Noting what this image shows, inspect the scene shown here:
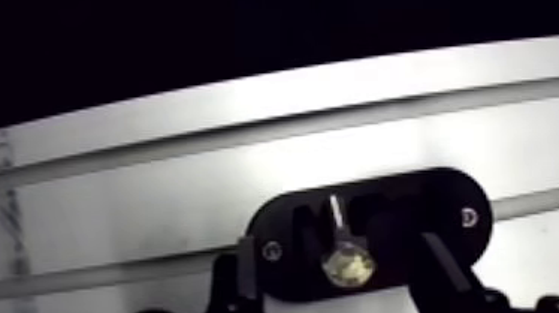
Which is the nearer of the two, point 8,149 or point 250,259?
point 250,259

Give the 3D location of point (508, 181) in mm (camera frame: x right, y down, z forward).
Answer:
(101, 10, 238)

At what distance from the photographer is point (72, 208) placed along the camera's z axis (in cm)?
24.0

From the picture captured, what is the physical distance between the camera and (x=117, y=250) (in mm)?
237

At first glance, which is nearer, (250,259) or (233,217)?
(250,259)

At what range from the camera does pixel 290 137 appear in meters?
0.248

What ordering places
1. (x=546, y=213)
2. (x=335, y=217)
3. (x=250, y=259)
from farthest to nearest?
1. (x=546, y=213)
2. (x=335, y=217)
3. (x=250, y=259)

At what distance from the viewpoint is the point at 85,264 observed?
0.236 metres

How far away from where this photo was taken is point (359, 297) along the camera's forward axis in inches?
9.15

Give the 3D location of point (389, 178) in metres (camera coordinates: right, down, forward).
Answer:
(0.045, 0.009, 0.230)

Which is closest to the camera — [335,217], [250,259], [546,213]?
[250,259]

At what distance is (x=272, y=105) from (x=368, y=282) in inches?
3.29

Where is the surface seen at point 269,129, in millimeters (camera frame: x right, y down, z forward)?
(-4, -12, 250)

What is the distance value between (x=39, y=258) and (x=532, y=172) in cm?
22.3

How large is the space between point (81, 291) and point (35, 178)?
5.6 centimetres

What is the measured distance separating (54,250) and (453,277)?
0.565ft

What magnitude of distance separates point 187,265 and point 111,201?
43 mm

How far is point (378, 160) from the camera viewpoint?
0.240 meters

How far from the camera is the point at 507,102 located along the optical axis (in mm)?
245

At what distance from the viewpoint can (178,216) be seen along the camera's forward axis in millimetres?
238

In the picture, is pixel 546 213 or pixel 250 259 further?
pixel 546 213

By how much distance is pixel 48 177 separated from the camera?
246 mm

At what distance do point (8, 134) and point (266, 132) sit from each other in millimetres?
119
